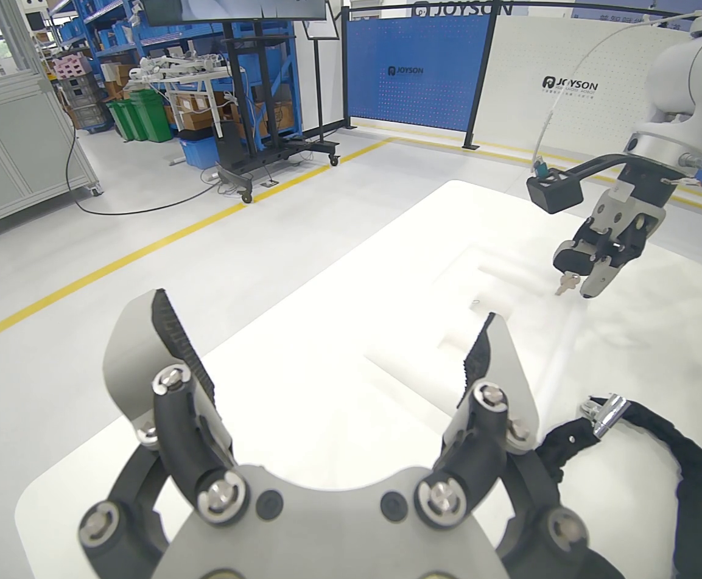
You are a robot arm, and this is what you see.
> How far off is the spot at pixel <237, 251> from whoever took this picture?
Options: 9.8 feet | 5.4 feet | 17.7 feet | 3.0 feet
5.4 feet
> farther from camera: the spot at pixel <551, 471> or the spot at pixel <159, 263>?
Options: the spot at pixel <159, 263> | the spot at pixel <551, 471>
the spot at pixel <159, 263>
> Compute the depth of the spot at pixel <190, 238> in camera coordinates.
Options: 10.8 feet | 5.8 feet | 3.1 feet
5.8 feet
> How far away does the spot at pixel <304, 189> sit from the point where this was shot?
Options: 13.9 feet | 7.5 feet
7.5 feet
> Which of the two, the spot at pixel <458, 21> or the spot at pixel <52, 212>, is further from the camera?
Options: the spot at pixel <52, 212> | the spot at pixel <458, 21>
the spot at pixel <458, 21>
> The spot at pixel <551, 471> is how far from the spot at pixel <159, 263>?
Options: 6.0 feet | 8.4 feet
6.0 feet
